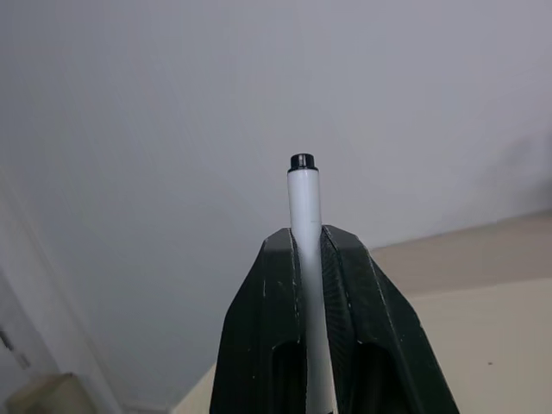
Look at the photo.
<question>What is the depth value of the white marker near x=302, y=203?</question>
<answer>roughly 3.8 inches</answer>
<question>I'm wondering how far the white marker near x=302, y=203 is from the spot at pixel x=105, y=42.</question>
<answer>roughly 34.5 inches</answer>
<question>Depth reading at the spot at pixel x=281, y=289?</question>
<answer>roughly 2.7 inches</answer>
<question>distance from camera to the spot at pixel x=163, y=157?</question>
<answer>roughly 31.7 inches</answer>
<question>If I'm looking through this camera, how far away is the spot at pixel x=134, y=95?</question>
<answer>roughly 31.0 inches</answer>
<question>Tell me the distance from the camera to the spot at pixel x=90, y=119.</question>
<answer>roughly 33.3 inches</answer>
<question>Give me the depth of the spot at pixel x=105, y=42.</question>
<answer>roughly 30.5 inches</answer>
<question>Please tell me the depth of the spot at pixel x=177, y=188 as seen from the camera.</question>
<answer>roughly 32.1 inches</answer>
